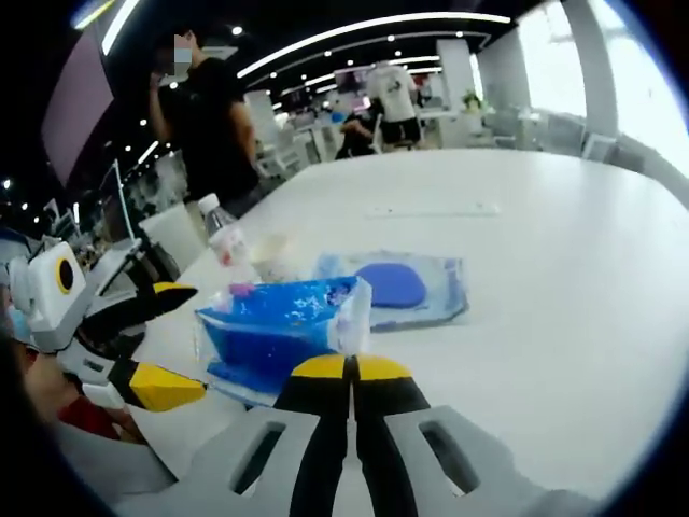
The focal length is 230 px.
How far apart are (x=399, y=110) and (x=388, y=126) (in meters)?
0.25

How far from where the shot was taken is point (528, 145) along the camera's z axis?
1720 millimetres

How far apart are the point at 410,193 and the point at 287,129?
318.4 centimetres

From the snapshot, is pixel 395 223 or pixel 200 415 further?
pixel 395 223

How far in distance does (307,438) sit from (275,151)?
324.2cm

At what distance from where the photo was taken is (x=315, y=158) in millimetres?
3539

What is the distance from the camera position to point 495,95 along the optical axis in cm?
333.8

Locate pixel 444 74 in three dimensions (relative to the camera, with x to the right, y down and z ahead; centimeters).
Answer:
(222.4, -420.1, 374.7)

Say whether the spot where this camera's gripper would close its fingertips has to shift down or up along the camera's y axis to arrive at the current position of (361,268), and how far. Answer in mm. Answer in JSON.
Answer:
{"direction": "up", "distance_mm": 35}

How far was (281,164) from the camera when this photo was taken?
2826mm

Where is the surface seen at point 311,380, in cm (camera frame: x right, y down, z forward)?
(-1.5, 5.2, 8.3)

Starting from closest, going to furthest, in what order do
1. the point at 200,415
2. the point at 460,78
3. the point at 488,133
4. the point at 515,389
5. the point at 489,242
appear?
the point at 515,389 < the point at 200,415 < the point at 489,242 < the point at 488,133 < the point at 460,78

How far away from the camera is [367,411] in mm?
64

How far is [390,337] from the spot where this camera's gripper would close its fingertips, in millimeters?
126

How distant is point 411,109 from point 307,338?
8.880 ft

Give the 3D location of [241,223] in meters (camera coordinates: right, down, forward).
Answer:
(-0.340, -0.099, 0.666)

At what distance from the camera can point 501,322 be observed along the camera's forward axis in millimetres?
211

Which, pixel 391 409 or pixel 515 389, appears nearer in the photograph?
pixel 391 409

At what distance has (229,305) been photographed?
0.587 ft

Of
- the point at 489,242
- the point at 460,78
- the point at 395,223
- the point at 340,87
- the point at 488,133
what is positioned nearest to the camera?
the point at 489,242

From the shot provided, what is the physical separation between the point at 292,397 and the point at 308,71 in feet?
20.11

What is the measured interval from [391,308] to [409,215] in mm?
242

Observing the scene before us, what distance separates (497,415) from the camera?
0.13 metres

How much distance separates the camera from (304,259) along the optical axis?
414 mm

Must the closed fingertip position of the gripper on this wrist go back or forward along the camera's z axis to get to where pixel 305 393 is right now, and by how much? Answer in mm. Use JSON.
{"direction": "back", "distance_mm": 54}

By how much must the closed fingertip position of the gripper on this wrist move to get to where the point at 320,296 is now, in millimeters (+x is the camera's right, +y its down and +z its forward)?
(-32, -25, 35)

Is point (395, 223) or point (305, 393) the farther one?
point (395, 223)
